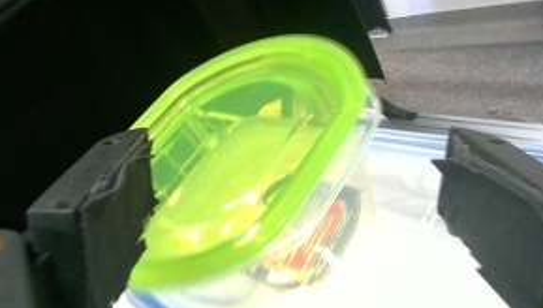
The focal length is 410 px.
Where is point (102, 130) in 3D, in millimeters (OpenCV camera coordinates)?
(-493, -69, 1174)

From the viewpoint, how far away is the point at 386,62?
174.2 cm

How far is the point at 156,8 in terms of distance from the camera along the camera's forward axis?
1.185m

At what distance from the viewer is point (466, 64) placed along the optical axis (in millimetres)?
1500

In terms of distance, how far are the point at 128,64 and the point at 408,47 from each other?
1158mm

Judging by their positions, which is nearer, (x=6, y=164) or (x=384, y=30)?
(x=6, y=164)

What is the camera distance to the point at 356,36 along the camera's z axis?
130.2 cm

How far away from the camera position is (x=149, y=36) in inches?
47.00

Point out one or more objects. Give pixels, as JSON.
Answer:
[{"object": "blue-rimmed box", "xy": [412, 233]}, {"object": "green lid", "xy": [250, 158]}]

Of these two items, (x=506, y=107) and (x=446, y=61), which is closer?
(x=506, y=107)

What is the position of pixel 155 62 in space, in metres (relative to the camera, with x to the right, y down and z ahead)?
(-0.357, -0.279, 1.227)

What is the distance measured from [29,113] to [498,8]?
5.348ft

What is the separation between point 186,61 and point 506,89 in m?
1.052

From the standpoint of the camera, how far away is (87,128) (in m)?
1.143

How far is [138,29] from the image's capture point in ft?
3.825

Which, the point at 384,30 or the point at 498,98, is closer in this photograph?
the point at 498,98

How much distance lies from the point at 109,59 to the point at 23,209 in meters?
0.468

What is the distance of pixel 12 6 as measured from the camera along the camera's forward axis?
92.1 centimetres
